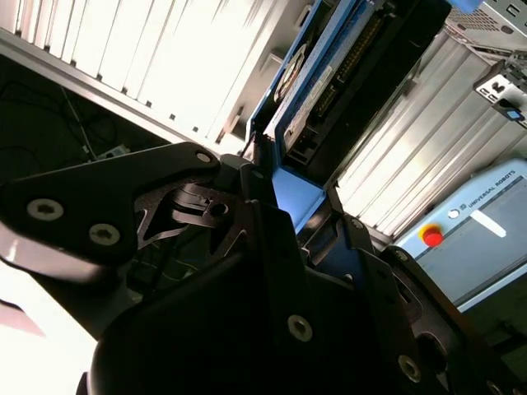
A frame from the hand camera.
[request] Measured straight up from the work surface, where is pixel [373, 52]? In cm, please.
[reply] approx. 36.4 centimetres
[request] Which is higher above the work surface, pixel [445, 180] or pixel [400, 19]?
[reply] pixel [400, 19]
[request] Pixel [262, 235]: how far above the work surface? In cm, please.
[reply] approx. 42.2 centimetres
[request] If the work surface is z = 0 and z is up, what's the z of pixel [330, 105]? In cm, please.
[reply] approx. 36.4 centimetres
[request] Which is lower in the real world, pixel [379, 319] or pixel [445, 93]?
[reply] pixel [445, 93]
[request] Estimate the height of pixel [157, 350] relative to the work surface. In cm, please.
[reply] approx. 45.6 centimetres
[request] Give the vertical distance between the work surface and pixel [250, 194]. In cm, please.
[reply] approx. 40.1 centimetres
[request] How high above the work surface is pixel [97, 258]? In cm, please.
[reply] approx. 44.4 centimetres
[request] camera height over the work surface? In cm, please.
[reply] approx. 49.2 centimetres
